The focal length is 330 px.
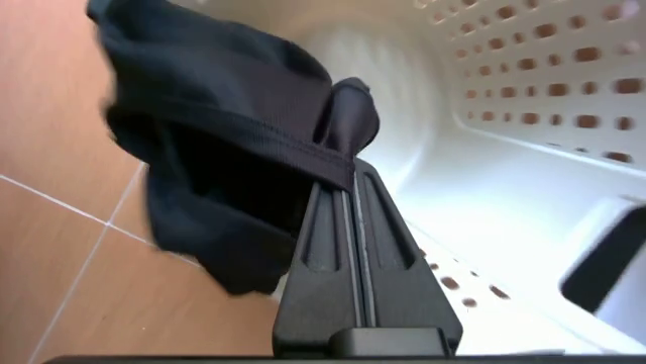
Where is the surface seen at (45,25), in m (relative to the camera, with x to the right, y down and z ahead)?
(-0.367, -0.207, 0.436)

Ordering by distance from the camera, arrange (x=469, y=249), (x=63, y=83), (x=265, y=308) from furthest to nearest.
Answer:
1. (x=265, y=308)
2. (x=63, y=83)
3. (x=469, y=249)

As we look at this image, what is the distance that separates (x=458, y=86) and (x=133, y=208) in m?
0.523

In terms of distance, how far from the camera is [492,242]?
35.0 centimetres

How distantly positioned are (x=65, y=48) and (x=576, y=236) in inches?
25.43

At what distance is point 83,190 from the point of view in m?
0.487

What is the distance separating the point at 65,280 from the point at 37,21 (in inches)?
14.80

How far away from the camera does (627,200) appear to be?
0.289 metres

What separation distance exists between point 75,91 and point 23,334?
1.286 feet

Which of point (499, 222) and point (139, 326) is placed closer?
point (499, 222)

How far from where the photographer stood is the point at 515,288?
29.4 cm

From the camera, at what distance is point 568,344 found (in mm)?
238

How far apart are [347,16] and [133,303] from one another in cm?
56.2

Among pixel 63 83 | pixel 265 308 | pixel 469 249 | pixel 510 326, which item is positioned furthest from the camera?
pixel 265 308

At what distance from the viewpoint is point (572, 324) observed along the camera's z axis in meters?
0.250

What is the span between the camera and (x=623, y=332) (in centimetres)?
23.1

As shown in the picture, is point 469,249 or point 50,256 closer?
point 469,249

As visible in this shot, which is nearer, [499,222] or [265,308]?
[499,222]

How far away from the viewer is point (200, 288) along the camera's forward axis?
1.798 feet

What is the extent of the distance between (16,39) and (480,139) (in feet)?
2.096

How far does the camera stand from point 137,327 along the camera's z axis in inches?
21.41

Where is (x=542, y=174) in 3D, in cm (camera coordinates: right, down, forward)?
(24.3, -0.7, 35.5)

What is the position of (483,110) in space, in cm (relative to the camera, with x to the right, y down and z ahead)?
(22.5, -9.6, 44.8)
